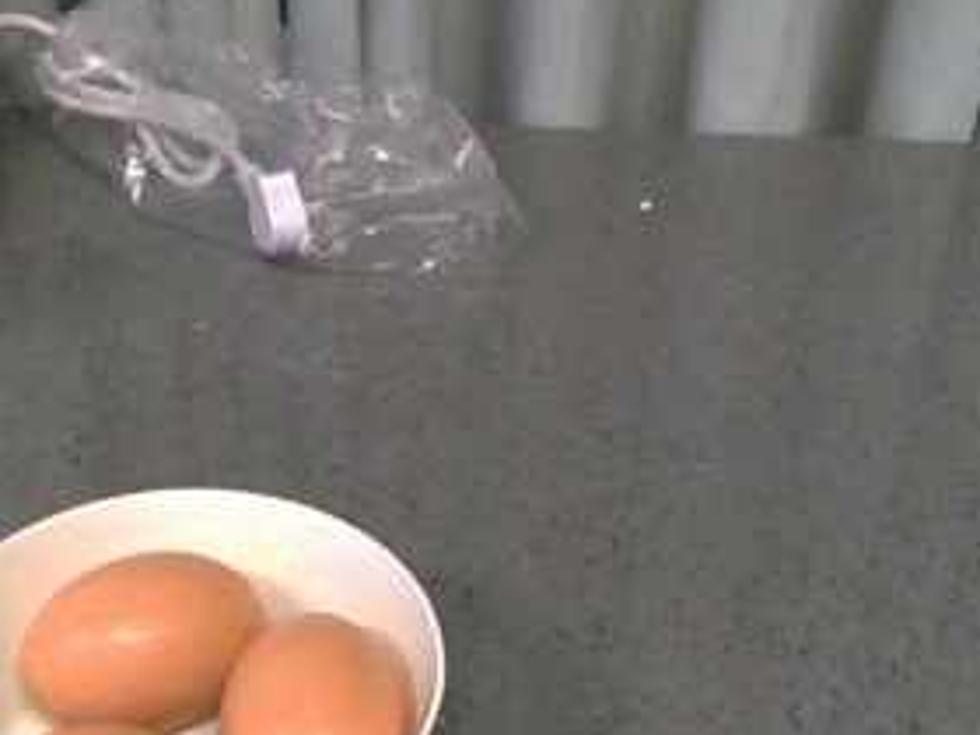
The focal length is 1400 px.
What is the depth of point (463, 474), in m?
0.442
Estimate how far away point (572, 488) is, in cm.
43.7
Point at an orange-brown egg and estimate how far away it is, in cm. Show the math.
Location: (134, 642)
Edges: (31, 631), (244, 645)
Size in pixels = sqrt((244 - 31)**2 + (645 - 631)**2) = 213 px
True size ~ 5.0 cm
Distance = focal length * true size / size in pixels = 1400 * 5.0 / 213 = 32.9 cm
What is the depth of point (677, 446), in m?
0.458
